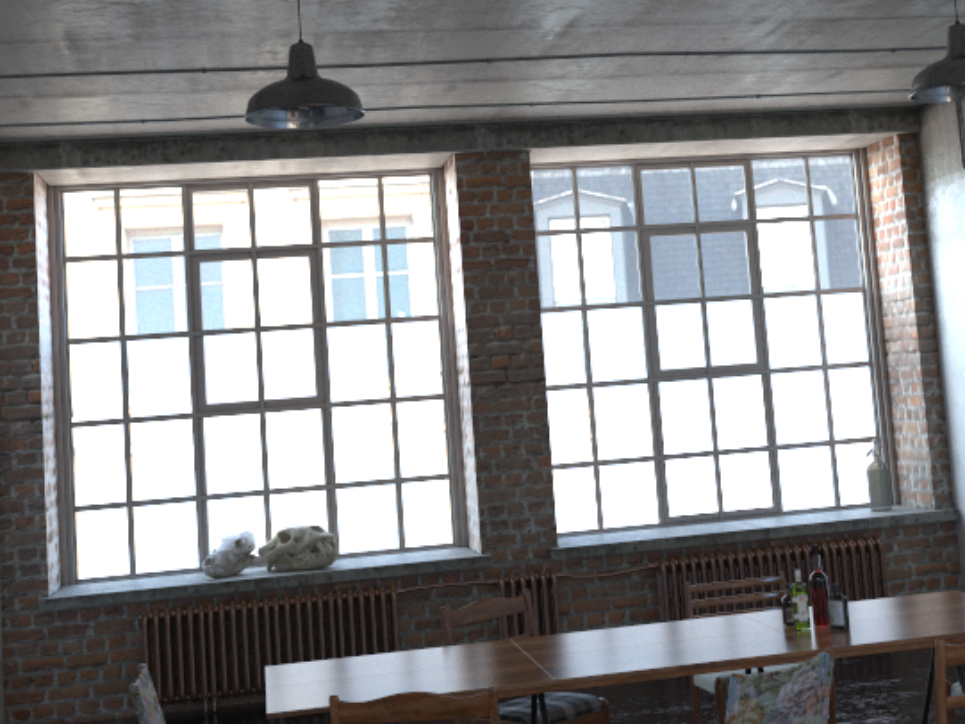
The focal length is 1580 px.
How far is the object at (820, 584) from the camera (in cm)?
659.4
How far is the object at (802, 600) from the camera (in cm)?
652.9
